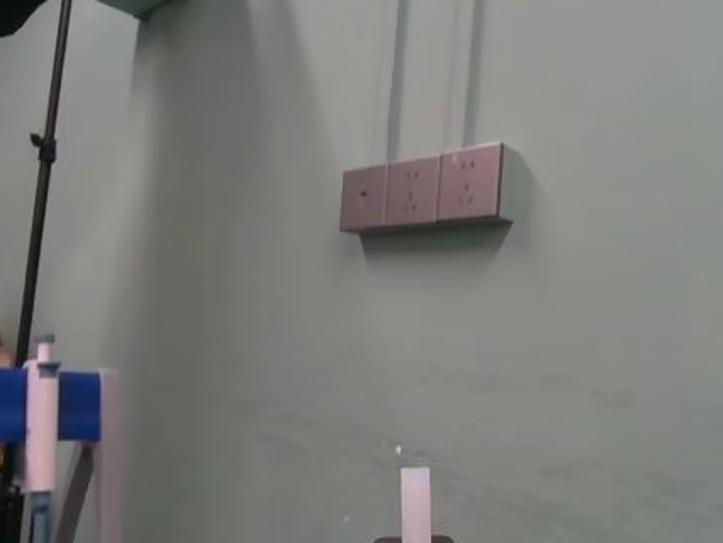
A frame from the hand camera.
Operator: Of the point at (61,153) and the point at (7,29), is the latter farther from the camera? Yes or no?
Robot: No.
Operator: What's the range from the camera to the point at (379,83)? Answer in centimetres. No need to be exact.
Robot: Somewhere near 99 cm.
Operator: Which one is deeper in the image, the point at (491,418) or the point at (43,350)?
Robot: My answer is the point at (491,418).
